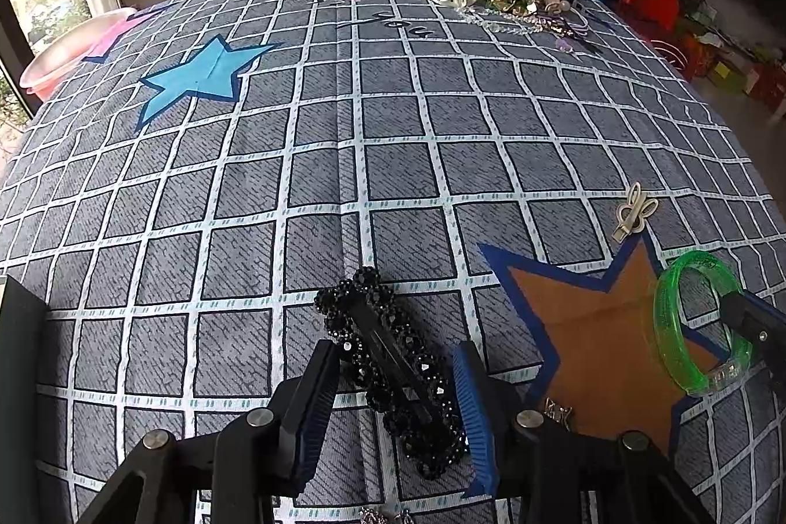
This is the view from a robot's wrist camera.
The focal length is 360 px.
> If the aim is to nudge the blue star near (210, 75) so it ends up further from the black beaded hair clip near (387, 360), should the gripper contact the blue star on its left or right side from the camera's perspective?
right
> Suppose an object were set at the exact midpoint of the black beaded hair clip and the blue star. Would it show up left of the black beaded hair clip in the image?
yes
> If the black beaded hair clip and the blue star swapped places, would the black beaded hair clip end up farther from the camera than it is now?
yes
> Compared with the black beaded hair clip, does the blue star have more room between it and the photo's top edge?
no
